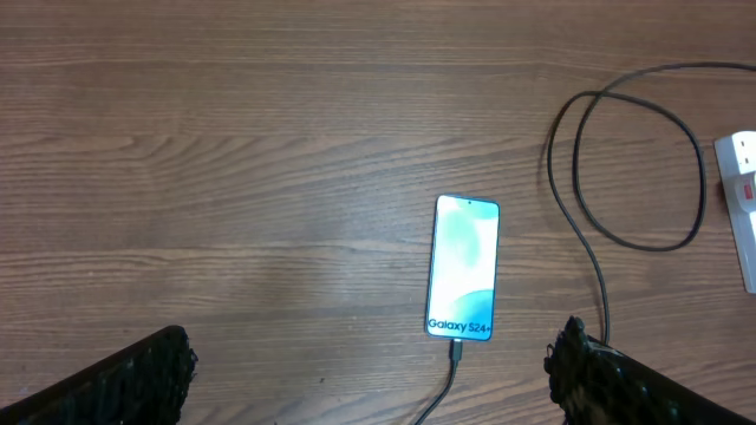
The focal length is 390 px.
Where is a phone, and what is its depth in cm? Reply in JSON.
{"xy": [466, 231], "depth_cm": 44.0}
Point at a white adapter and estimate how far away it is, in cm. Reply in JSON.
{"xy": [736, 146], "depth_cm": 48.6}
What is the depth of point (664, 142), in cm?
50.3
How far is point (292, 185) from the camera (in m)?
0.43
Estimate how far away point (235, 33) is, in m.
0.45
